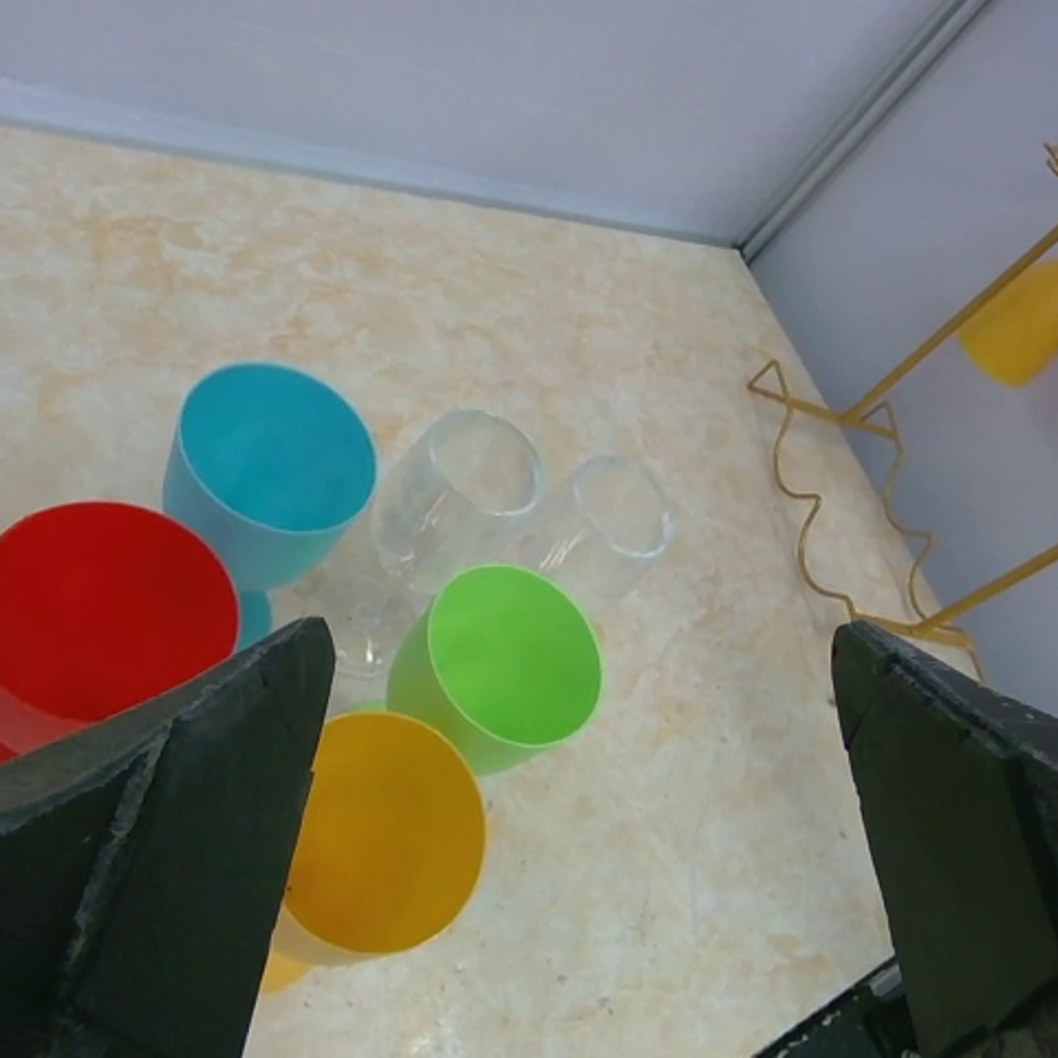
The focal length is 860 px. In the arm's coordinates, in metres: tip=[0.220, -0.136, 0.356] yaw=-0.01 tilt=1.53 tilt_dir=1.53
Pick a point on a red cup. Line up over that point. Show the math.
Red cup: pixel (98, 605)
Spot straight below the gripper: (218, 974)
Error right in the image ≈ -0.092 m
Error up in the image ≈ 0.102 m
Image right, in the arm's axes = (cos(yaw), sin(yaw)) = (cos(-0.01), sin(-0.01)) = (1.000, -0.010)
Image up, in the arm's axes = (-sin(yaw), cos(yaw)) = (0.010, 1.000)
Move = error right × image right + error up × image up = -0.092 × (1.000, -0.010) + 0.102 × (0.010, 1.000) = (-0.091, 0.103) m
Goal = tip + move = (0.220, -0.136) + (-0.091, 0.103) = (0.129, -0.033) m
Distance to move = √((-0.091)² + 0.103²) = 0.137 m
Lined up to begin with (within 0.02 m)? 0.137 ≥ 0.02, so no
